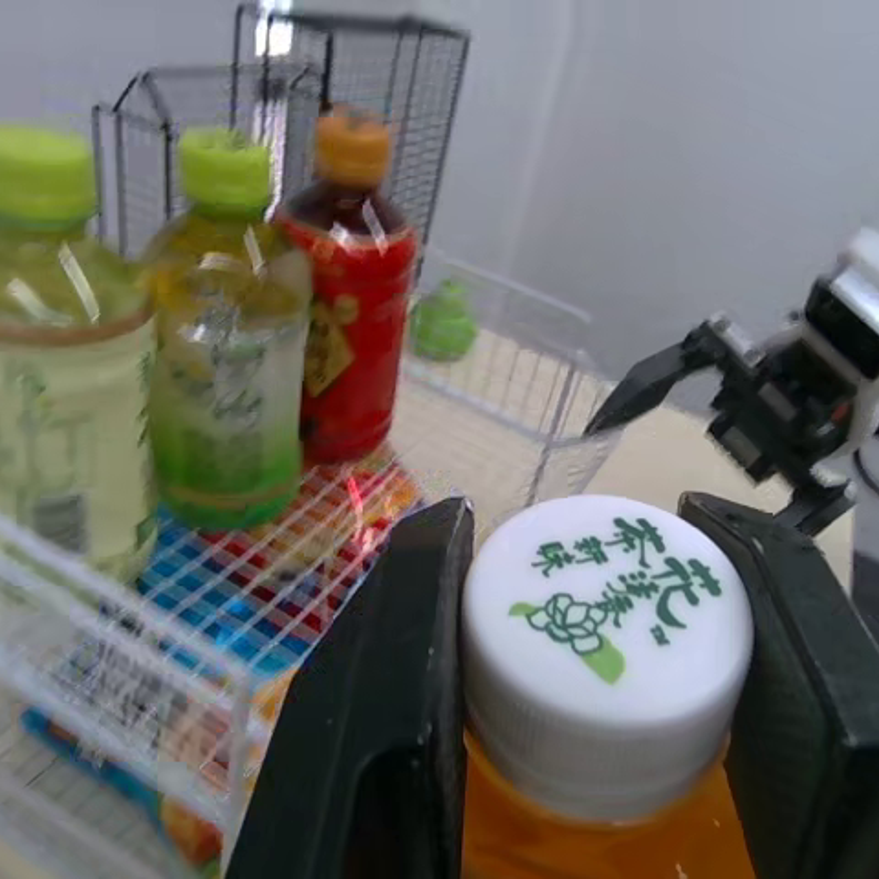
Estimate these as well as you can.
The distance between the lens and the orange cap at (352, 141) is 27.6 centimetres.
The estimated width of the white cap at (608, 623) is 2.9 centimetres.
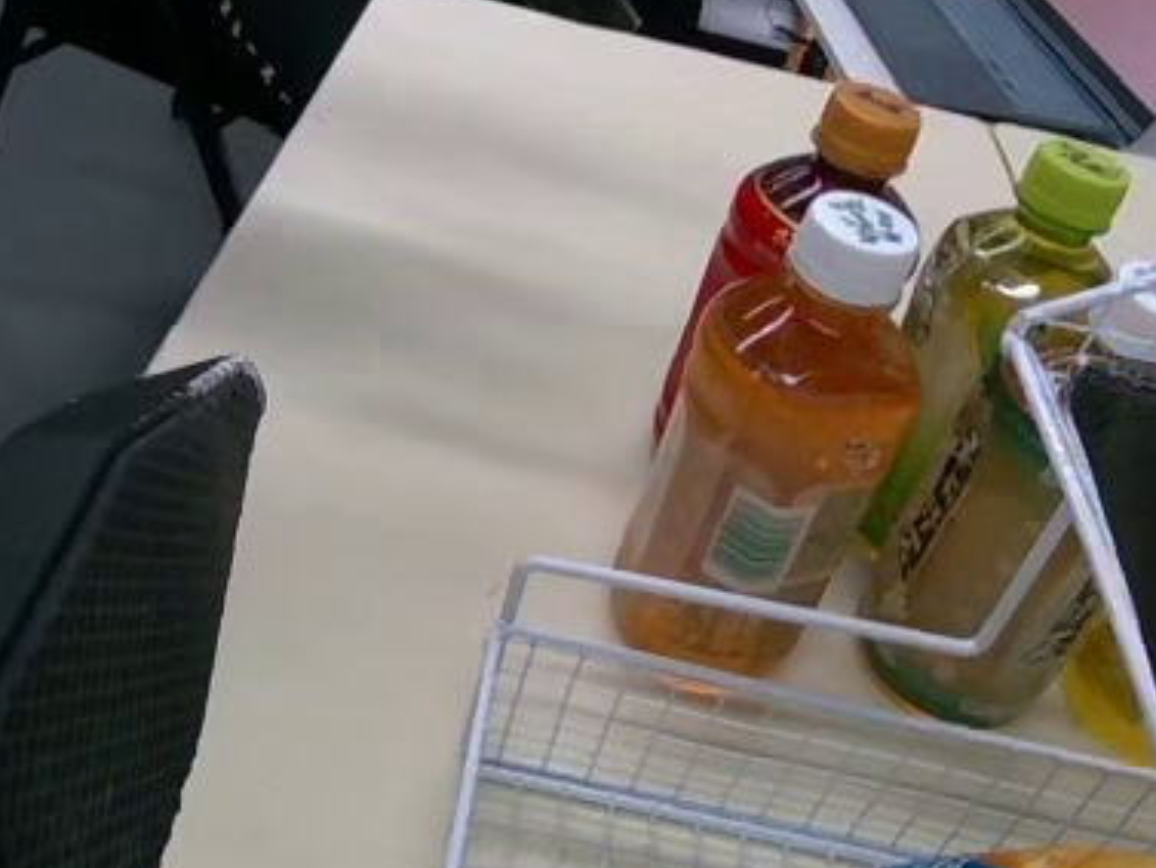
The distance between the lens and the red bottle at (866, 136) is 33.7 centimetres.
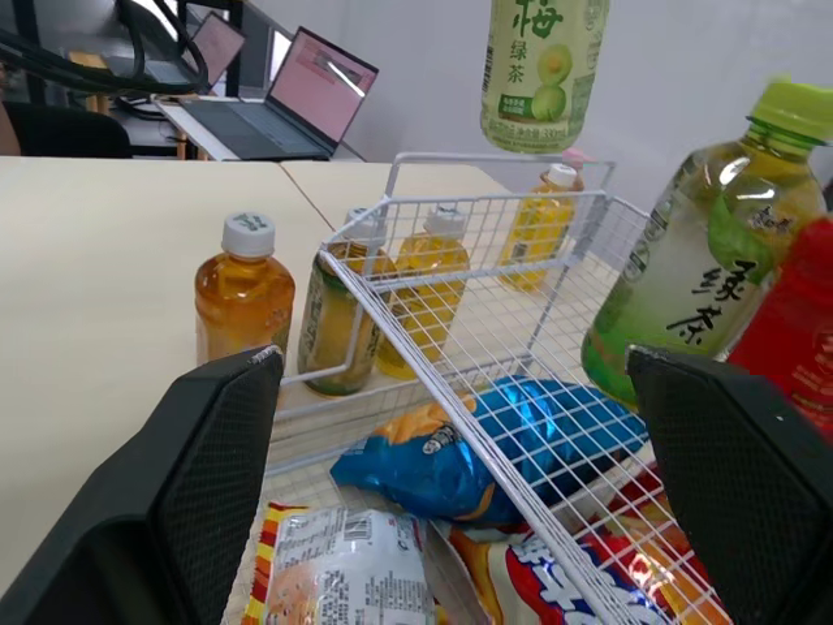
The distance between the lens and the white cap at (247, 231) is 28.9 centimetres.
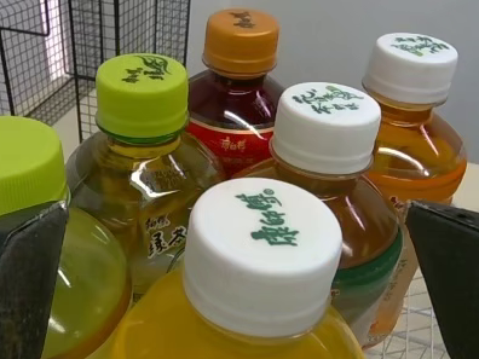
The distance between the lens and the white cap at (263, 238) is 8.6 centimetres.
